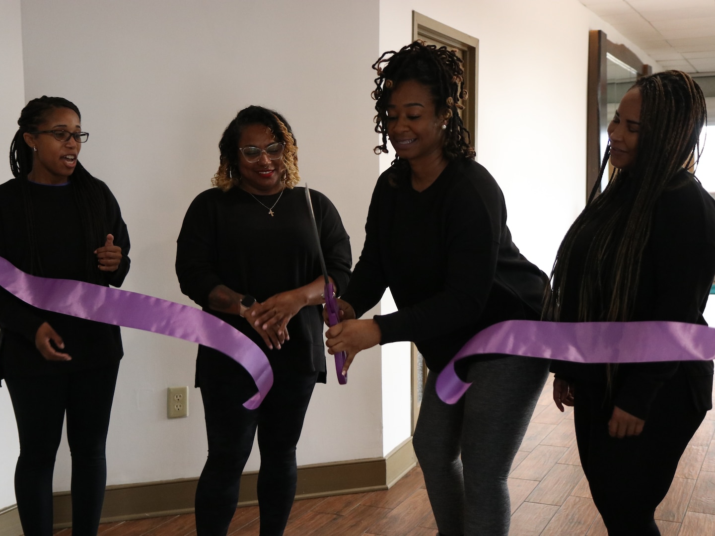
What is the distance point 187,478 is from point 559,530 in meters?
1.55

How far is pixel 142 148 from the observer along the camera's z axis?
287 cm

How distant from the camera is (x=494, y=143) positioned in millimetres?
4495

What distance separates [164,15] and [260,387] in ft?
5.46

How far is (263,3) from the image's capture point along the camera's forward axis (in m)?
2.99

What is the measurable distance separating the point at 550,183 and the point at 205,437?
3.78 meters

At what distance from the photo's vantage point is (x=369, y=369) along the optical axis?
325cm

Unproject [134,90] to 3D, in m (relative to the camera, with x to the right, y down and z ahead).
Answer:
(-0.88, -0.70, 2.83)

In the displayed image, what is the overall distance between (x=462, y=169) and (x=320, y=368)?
874 millimetres

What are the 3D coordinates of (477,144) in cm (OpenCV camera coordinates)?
(70, -72, 416)

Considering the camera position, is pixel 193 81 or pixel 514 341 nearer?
pixel 514 341

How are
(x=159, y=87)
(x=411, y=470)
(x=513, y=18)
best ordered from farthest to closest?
1. (x=513, y=18)
2. (x=411, y=470)
3. (x=159, y=87)

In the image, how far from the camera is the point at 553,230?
597 cm

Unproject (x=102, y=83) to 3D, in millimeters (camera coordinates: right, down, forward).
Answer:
(-991, -717, 2781)

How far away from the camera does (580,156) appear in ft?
21.8

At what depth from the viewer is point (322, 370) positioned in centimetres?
234

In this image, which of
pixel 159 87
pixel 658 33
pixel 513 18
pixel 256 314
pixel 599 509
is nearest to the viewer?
pixel 599 509

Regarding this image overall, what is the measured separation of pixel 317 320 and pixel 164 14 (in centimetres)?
144

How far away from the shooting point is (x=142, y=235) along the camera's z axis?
9.51ft

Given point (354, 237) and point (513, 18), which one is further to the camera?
point (513, 18)

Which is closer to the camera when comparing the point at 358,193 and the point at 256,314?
the point at 256,314

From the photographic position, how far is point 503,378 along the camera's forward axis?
68.8 inches

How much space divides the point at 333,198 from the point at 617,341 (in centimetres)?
179
